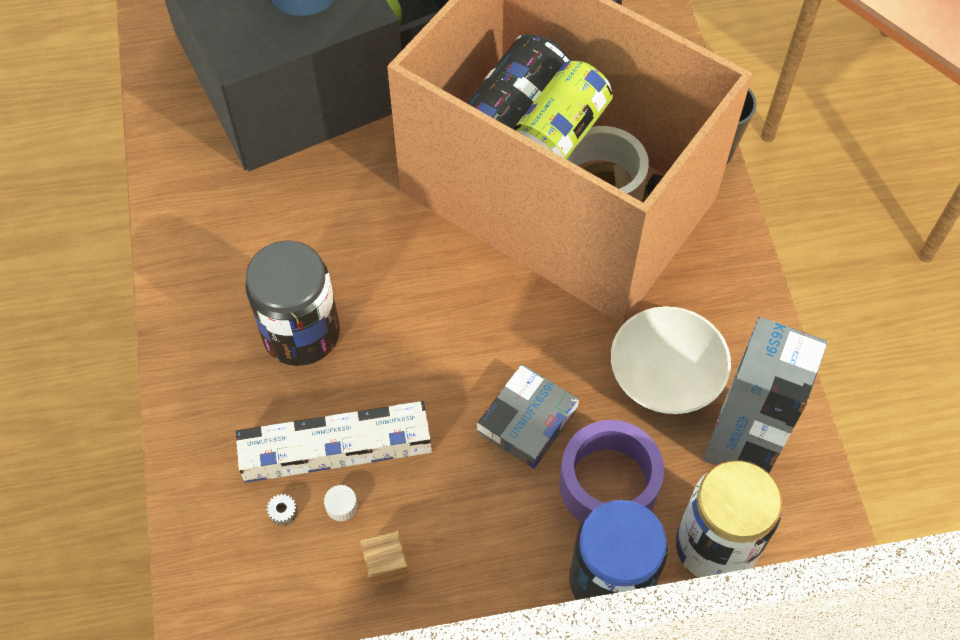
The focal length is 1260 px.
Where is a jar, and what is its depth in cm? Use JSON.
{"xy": [566, 108], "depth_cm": 126.6}
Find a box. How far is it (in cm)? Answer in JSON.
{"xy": [333, 441], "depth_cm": 125.3}
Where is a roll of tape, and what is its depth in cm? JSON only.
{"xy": [609, 440], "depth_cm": 126.6}
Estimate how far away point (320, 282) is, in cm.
123.5
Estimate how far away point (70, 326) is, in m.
2.269
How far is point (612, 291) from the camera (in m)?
1.314
